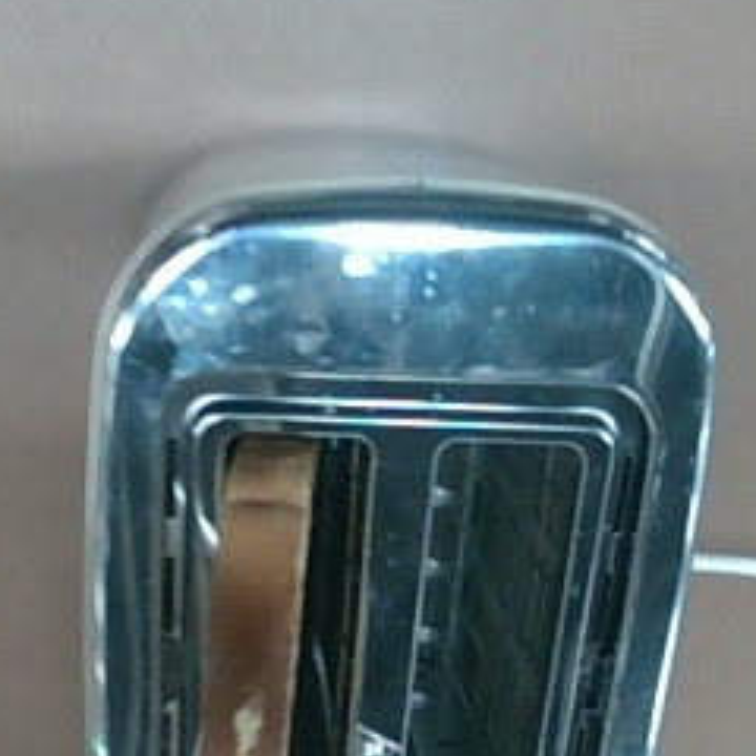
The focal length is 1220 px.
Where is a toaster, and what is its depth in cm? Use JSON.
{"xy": [401, 376], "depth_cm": 28.9}
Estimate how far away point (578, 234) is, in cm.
27.9
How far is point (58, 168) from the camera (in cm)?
44.8
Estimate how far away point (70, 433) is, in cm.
48.5
